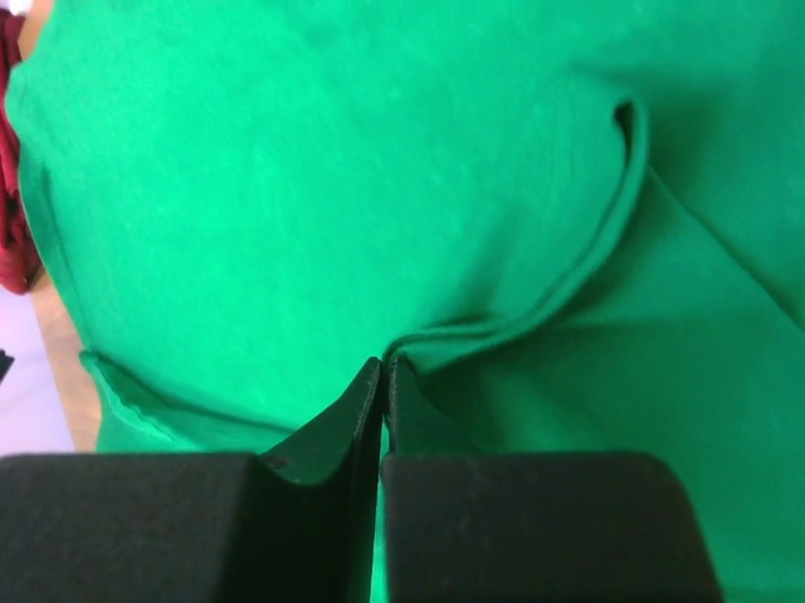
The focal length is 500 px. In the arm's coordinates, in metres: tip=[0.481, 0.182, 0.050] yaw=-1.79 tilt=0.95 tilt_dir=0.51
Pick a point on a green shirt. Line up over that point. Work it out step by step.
Green shirt: at (316, 189)
Spot straight below the gripper: (421, 355)
Gap right in the image ~ -0.064 m
Gap up in the image ~ 0.053 m
Image right, in the arm's axes = (cos(yaw), sin(yaw)) = (cos(-1.79), sin(-1.79)) = (-0.217, -0.976)
Image up, in the arm's axes = (-sin(yaw), cos(yaw)) = (0.976, -0.217)
Move = gap right * image right + gap up * image up = -0.064 * (-0.217, -0.976) + 0.053 * (0.976, -0.217) = (0.066, 0.051) m
New position = tip + move = (0.481, 0.182) + (0.066, 0.051) = (0.547, 0.233) m
Distance to move = sqrt(0.066**2 + 0.051**2) = 0.083 m
Lined up already (within 0.02 m)? 0.083 >= 0.02, so no
